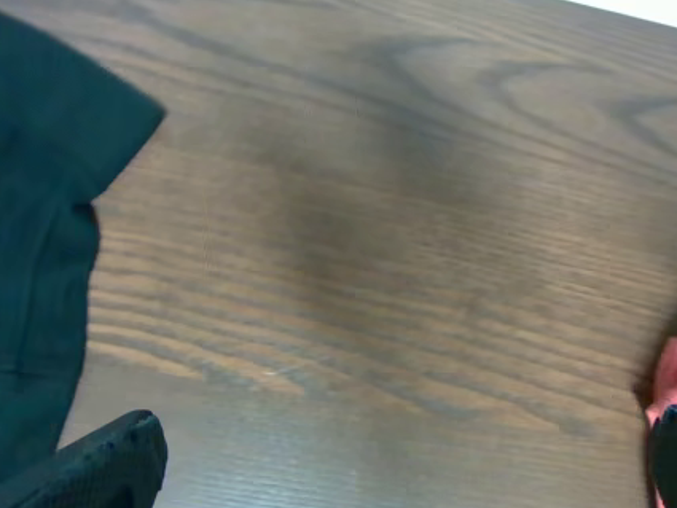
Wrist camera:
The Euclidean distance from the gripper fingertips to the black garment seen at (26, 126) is 36.3 centimeters.
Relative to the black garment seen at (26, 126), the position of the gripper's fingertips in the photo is lower.
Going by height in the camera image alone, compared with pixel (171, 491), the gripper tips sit higher.
